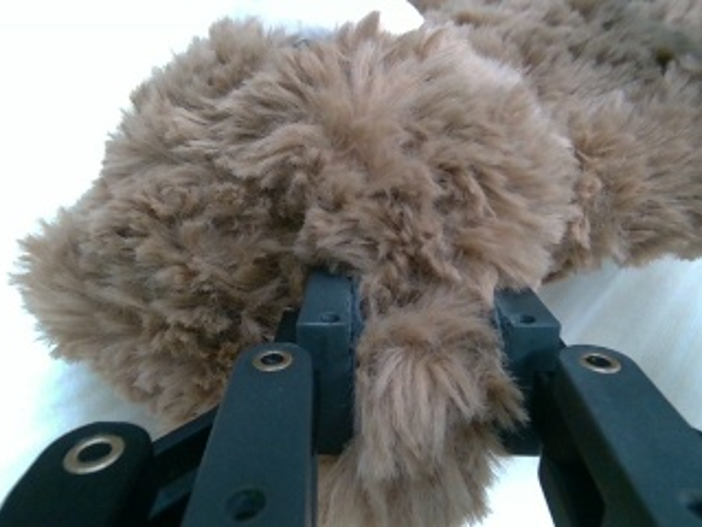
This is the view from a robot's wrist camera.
Prompt: What's the depth of the spot at pixel <308, 295> in this frame in inches?
Response: 3.3 inches

Prompt: Find the depth of the spot at pixel <439, 183>. I need it in inches.
Response: 3.5 inches

Prompt: Depth order question: does the spot at pixel <27, 71> come after the spot at pixel <380, 398> going away from the camera? (Y/N)
Response: Y

Prompt: Depth to the spot at pixel <514, 262>, please. I need it in inches.
Response: 3.5 inches

Prompt: In three-dimensional space, how far apart are the spot at pixel <137, 308> and the spot at pixel <514, 262> in inches?
Response: 3.0 inches

